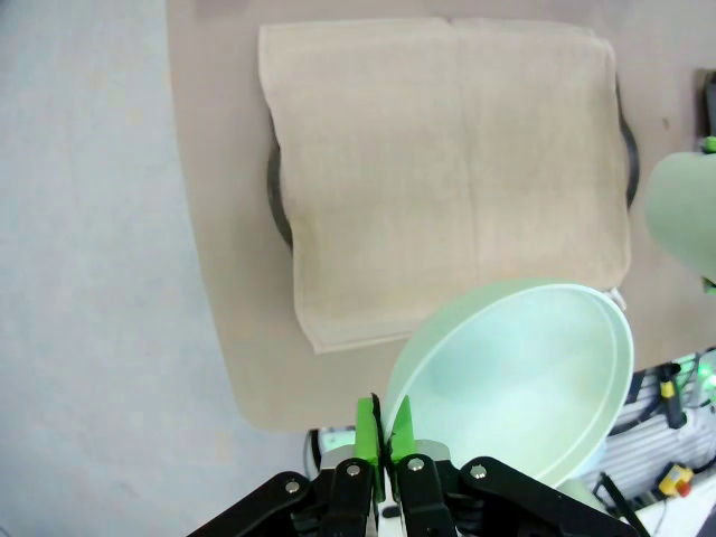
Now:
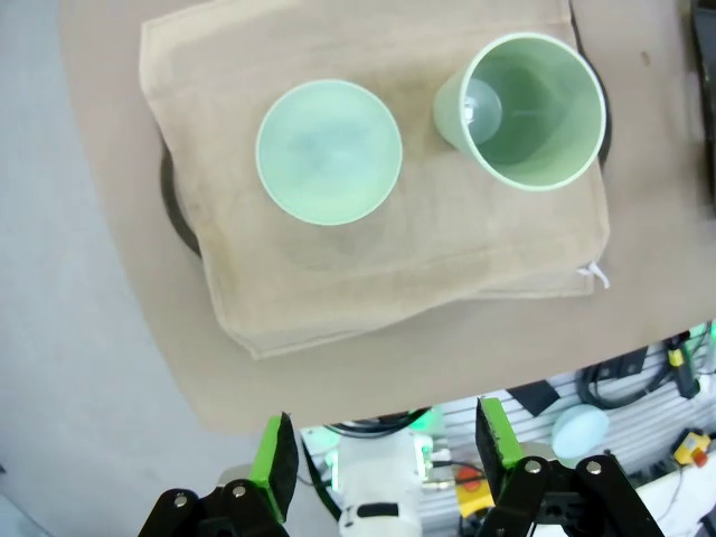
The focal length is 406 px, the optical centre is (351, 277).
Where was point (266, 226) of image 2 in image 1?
[354, 227]
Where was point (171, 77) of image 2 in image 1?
[287, 80]
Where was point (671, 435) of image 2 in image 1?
[657, 467]
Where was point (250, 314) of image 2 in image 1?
[326, 306]
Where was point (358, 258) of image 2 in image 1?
[428, 265]
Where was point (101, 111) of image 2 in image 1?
[211, 97]
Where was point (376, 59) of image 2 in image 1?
[463, 98]
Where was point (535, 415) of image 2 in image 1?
hidden
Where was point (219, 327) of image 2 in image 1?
[289, 317]
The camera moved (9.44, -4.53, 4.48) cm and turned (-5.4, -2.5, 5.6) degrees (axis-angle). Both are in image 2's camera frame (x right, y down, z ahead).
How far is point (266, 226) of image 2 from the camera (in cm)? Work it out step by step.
Match in image 1: (354, 227)
Lens distortion: small
With the camera's turn undone = (354, 227) rotated by (5.4, 2.5, -5.6) degrees = (365, 187)
Disparity in x = 365 - 266 = 99 px
Pixels from centre = 365 - 351 = 14 px
Depth = (focal length * move right - pixels from centre * move ahead) / disparity = (406 * 9.44 - 14 * 4.48) / 99 = (3832.64 - 62.72) / 99 = 3769.92 / 99 = 38.1 cm
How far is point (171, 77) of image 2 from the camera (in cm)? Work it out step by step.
Match in image 1: (287, 80)
Lens distortion: too large to triangulate
Depth by eye ~ 31.3 cm
